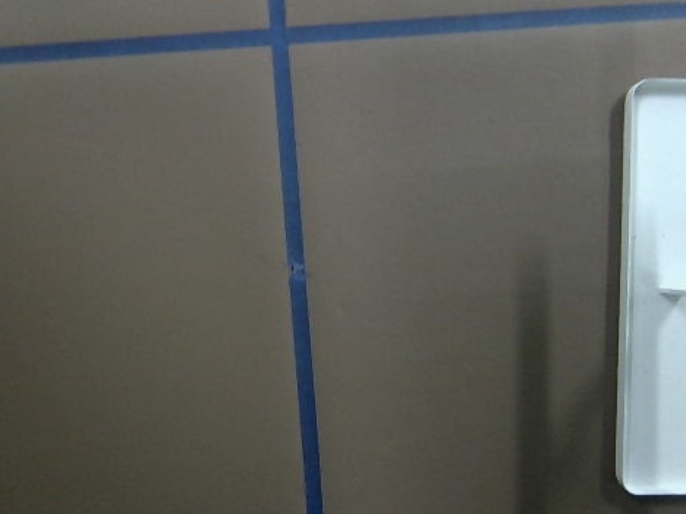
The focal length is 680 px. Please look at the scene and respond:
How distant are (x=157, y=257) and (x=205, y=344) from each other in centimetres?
5.8

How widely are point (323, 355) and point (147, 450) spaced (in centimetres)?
11.7

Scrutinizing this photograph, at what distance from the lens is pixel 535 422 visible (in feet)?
1.33

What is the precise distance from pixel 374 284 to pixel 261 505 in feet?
0.48

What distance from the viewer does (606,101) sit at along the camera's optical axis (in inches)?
16.06

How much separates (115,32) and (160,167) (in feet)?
0.26

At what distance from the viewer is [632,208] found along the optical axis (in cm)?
40.6

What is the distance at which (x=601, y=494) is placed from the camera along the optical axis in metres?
0.41

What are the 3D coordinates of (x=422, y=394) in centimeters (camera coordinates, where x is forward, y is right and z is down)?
(40.1, 4.7, 8.1)

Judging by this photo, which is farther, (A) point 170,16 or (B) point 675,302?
(B) point 675,302

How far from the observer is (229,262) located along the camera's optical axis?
0.39 metres

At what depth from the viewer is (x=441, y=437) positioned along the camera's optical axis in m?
0.40

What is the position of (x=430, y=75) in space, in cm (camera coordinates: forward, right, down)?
(39.9, 4.9, -10.4)

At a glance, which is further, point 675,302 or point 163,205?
point 675,302

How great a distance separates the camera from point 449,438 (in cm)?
40.2

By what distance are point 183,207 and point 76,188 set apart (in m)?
0.06

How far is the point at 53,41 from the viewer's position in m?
0.38

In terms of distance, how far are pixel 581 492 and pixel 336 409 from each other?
154 millimetres

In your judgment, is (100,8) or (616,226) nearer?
(100,8)

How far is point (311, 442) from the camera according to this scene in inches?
15.57

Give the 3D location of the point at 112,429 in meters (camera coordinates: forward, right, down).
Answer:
(0.386, -0.134, 0.101)
